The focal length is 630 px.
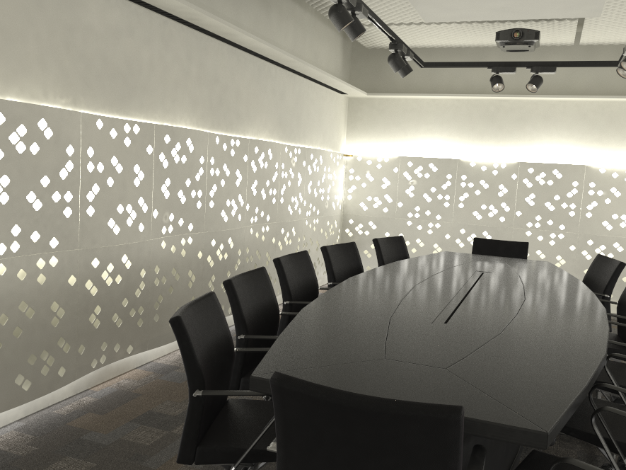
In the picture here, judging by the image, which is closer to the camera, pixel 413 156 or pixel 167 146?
pixel 167 146

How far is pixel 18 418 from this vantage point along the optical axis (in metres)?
2.81

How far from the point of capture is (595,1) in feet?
10.8

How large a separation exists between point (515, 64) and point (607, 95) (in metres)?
1.82

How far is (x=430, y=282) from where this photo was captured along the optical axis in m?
3.29

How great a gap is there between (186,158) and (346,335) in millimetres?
2074

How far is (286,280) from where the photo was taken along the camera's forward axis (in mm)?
3139

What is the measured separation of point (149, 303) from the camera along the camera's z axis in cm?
360

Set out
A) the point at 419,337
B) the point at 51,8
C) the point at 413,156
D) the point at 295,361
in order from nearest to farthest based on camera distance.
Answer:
the point at 295,361 < the point at 419,337 < the point at 51,8 < the point at 413,156

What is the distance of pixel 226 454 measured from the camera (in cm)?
183

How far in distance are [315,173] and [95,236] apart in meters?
3.13

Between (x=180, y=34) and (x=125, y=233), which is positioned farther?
(x=180, y=34)

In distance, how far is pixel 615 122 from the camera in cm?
604

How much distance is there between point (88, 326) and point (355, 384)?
1946 mm

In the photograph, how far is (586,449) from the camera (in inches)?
114

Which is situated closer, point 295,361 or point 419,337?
point 295,361

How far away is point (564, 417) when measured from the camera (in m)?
1.52

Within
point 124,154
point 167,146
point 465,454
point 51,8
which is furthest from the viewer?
point 167,146

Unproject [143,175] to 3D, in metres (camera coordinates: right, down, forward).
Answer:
(-0.96, -0.34, 3.53)

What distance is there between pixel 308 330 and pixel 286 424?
0.75 m

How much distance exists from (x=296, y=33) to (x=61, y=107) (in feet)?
9.60

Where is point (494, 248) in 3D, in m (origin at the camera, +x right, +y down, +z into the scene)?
(1.42, 0.10, 4.93)

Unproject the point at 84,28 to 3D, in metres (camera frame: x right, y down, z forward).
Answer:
(-1.09, -0.99, 2.99)
